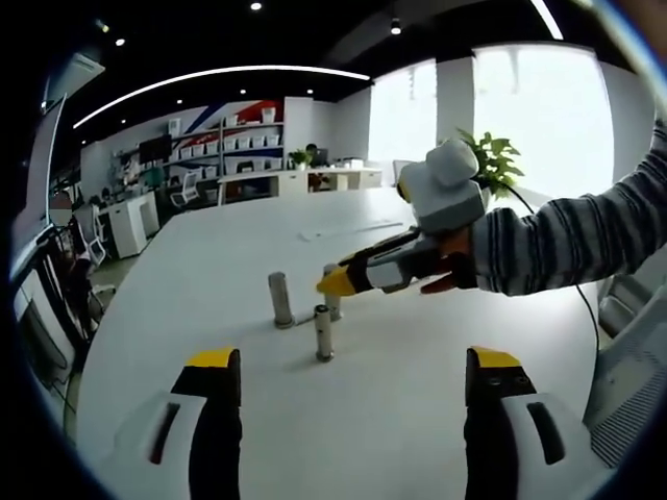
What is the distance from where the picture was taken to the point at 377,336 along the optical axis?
232 millimetres

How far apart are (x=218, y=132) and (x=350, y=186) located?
10.896 feet

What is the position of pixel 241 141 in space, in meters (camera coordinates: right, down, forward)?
(-2.261, -2.418, 3.861)

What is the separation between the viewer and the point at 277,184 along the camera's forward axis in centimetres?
266.6

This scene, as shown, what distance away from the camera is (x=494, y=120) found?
1777mm

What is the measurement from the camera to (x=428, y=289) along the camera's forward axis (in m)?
0.22

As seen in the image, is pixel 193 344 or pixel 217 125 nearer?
pixel 193 344

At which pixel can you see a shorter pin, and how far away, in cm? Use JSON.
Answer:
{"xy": [324, 333], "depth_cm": 18.3}

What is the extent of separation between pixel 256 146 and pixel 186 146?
5.682ft

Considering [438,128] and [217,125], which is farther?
[217,125]

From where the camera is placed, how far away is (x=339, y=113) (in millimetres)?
4695

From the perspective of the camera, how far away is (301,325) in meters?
0.24

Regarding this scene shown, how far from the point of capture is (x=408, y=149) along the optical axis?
3.17 m

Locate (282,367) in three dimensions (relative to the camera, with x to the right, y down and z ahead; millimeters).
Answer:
(-63, 110, 188)

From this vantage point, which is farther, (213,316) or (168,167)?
(168,167)

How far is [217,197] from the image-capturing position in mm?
3856

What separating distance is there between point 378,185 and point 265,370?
10.939ft

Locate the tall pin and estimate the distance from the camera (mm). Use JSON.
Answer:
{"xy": [280, 298], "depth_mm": 224}

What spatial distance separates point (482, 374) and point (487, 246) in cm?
11.3
